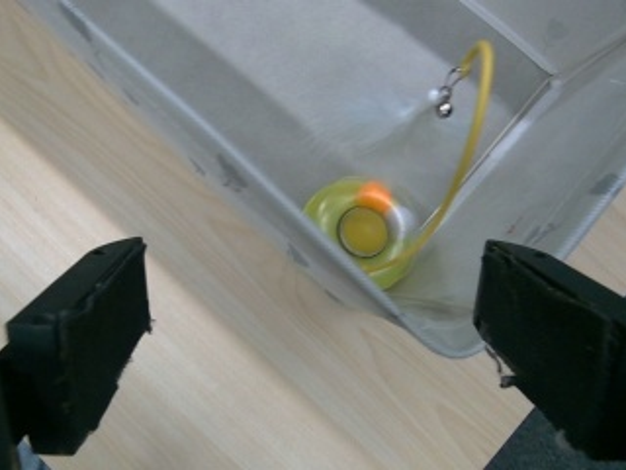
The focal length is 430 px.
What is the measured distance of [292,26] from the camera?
376 mm

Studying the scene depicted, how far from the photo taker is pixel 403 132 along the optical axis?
1.219 feet

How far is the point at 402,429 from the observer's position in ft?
1.16

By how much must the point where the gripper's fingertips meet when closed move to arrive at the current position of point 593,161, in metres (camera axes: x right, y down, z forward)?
(0.128, -0.040, 0.091)

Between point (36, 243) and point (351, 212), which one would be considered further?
point (36, 243)

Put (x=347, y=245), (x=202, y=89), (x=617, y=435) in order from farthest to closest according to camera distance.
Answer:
(x=202, y=89) → (x=347, y=245) → (x=617, y=435)

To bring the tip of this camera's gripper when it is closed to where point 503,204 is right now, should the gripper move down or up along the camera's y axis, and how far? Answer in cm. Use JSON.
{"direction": "up", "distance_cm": 2.5}

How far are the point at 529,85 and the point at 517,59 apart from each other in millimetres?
24

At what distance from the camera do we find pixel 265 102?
36.8cm

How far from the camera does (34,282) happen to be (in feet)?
1.13

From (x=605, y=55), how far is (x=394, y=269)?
0.22 metres

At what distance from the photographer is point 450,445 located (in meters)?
0.35

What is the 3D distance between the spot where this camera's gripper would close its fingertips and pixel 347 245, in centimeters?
19.3

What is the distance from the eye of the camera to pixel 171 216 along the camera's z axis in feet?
1.17

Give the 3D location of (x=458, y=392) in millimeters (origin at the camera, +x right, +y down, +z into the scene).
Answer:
(118, 128, 358)

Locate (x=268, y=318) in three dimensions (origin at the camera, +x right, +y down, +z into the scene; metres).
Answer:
(-0.037, 0.069, 0.354)

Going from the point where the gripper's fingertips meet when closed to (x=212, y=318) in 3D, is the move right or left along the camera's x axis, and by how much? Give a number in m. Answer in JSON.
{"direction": "left", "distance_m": 0.083}

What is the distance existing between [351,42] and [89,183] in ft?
0.86

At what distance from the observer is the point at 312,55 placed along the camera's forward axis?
37.4 centimetres

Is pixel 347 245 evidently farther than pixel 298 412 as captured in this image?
No

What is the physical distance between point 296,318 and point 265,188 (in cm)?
21.0

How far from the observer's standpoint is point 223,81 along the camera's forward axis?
36.7 centimetres

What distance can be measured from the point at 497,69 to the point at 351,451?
34.4 centimetres

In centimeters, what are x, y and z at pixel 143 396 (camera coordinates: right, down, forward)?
(-14.0, 13.4, 34.0)

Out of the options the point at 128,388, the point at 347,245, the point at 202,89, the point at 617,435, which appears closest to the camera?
the point at 617,435

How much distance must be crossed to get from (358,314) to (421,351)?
0.06m

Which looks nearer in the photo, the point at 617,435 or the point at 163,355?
the point at 617,435
